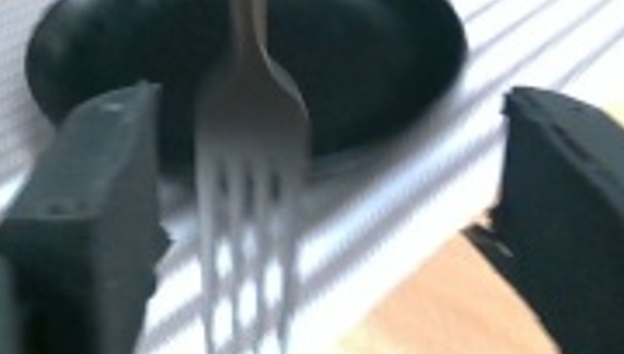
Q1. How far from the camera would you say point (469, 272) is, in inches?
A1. 11 inches

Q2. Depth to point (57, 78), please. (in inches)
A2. 14 inches

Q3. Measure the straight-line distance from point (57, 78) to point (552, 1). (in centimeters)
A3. 28 centimeters

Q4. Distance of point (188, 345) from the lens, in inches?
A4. 10 inches

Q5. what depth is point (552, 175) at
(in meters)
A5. 0.09 meters

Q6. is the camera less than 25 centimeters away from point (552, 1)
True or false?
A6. false

